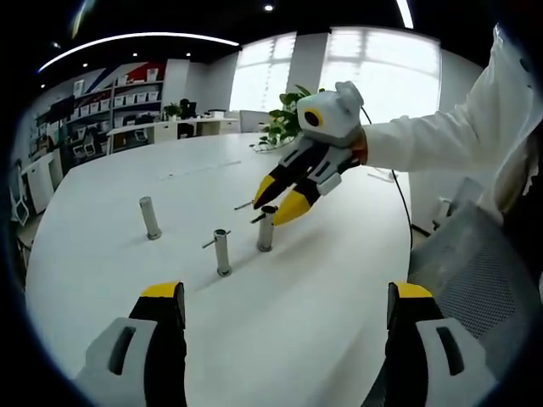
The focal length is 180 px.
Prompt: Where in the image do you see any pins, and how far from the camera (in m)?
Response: (222, 253), 0.187 m

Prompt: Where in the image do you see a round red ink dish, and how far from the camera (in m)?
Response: Not in frame

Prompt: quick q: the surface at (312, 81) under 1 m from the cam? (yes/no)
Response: No

